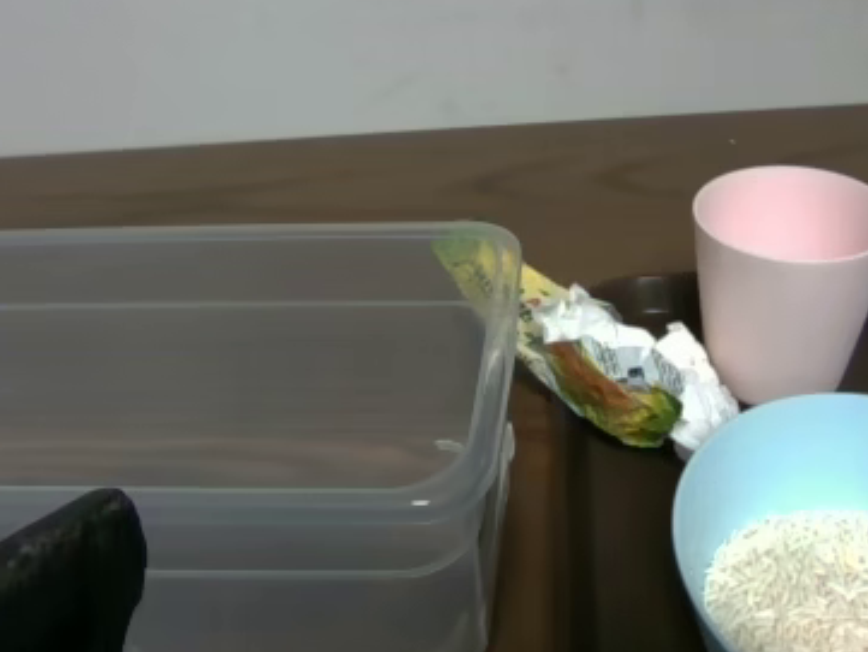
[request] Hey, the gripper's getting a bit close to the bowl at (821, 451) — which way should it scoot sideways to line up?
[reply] Right.
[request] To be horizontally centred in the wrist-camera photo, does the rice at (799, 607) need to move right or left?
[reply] Left.
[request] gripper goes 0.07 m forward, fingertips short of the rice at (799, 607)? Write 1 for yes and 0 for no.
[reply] 1
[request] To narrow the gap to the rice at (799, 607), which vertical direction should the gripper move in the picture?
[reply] Down.
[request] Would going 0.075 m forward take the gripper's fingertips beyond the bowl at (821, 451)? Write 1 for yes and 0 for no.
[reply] 0
